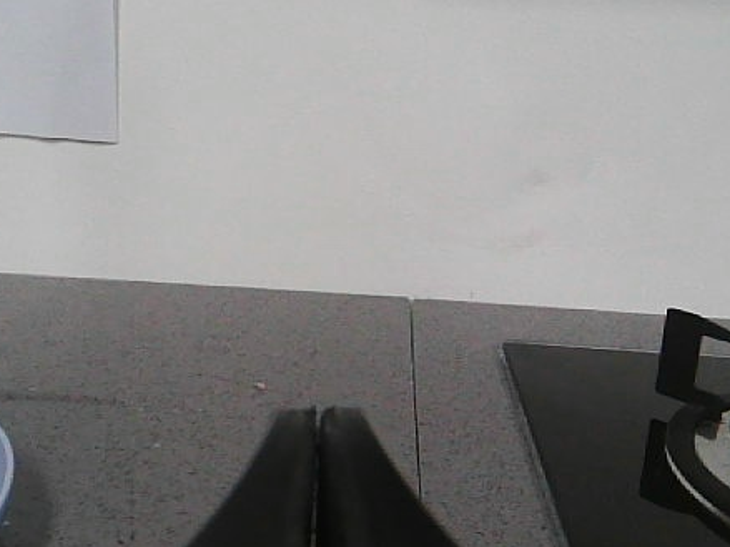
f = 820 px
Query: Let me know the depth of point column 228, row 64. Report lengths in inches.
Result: 24.4 inches
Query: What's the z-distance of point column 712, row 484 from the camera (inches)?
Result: 15.0 inches
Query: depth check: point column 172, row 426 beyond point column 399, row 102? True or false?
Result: False
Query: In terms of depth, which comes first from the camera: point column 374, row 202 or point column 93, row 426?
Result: Point column 93, row 426
